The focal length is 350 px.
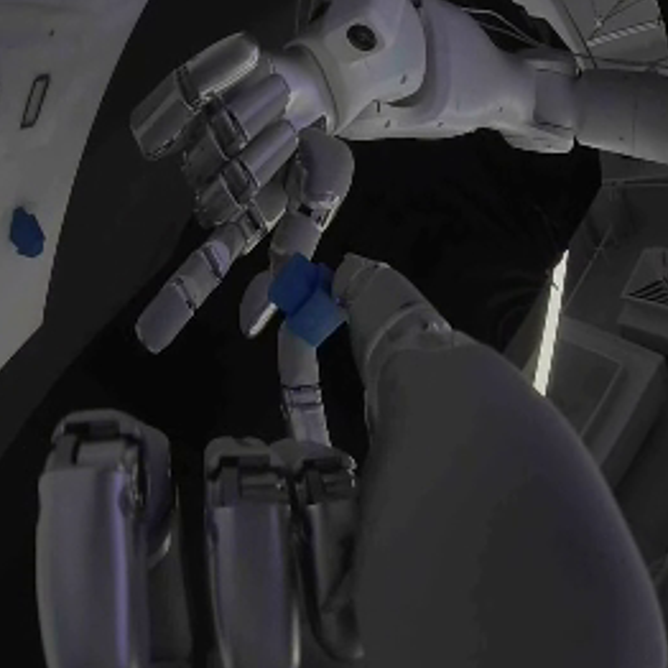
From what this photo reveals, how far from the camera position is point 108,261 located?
381 mm

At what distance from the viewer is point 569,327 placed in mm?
2408

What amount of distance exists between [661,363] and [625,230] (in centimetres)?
124.0

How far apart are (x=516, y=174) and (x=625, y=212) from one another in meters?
2.331

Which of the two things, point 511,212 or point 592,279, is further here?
point 592,279

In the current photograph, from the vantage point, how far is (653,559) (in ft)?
4.650

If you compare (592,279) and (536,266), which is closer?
(536,266)

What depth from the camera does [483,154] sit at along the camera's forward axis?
109.8cm

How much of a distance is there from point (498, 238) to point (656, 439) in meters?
2.015

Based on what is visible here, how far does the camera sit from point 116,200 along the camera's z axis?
0.317 m

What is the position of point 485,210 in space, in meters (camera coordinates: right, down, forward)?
(0.534, -0.373, 1.145)

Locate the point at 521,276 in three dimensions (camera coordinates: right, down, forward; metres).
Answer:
(0.744, -0.206, 1.252)

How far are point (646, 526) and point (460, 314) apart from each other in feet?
6.564

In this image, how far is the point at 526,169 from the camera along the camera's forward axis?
3.787 feet

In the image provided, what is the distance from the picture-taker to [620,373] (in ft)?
6.340

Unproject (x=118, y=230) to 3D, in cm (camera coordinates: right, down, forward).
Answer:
(-25.5, -10.5, 36.5)

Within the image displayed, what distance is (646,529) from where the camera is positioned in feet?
5.060

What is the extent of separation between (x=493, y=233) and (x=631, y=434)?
1778mm

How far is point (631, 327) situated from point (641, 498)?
107.8cm

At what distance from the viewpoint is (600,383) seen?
6.646ft
